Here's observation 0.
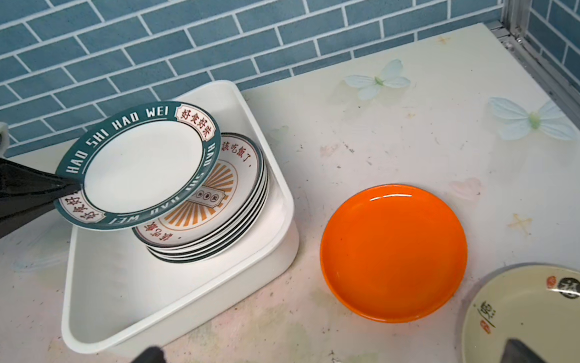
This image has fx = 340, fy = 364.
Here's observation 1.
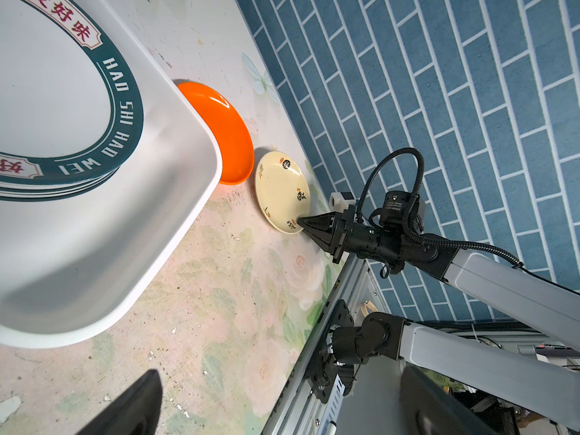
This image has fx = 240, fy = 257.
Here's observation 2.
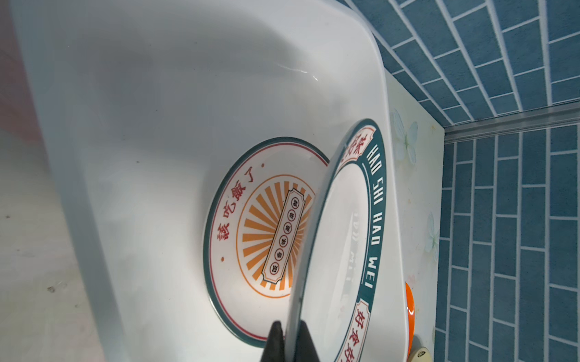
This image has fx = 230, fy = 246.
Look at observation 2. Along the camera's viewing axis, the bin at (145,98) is 6.2 in out.
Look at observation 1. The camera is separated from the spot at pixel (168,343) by 10.0 in.
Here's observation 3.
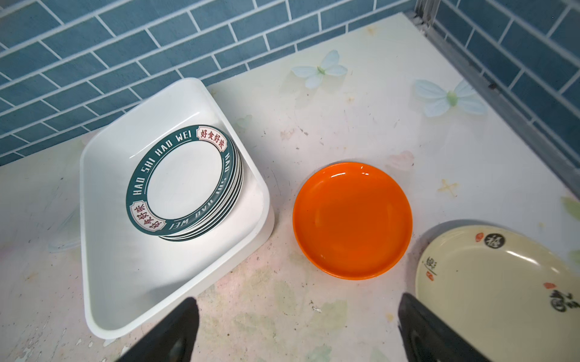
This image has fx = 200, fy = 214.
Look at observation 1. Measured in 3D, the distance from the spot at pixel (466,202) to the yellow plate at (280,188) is 16.7 in.
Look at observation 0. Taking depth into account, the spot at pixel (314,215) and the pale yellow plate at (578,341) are 11.1 in apart.
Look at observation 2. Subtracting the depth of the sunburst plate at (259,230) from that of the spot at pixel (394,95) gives 8.1 in.
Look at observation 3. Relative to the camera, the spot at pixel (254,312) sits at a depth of 10.4 in.
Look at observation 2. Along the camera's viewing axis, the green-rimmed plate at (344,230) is 6.9 in out.
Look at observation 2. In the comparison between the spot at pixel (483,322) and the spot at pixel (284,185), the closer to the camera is the spot at pixel (284,185).
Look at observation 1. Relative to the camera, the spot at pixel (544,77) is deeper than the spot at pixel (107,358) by 9.6 in.
